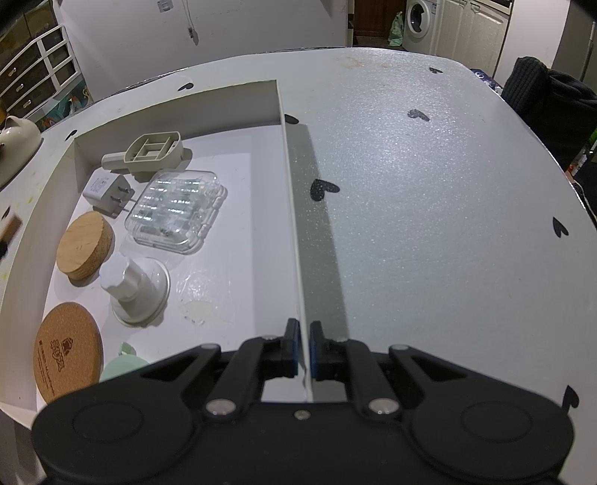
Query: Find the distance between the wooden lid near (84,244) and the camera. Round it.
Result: Its depth is about 7 in.
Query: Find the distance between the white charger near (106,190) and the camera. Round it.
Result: Its depth is about 8 in.
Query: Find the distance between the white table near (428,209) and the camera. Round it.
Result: Its depth is about 8 in.
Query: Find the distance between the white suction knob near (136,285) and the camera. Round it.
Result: Its depth is about 6 in.
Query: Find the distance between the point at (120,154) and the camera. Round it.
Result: Its depth is about 9 in.
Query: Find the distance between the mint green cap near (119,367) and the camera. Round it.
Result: Its depth is about 6 in.
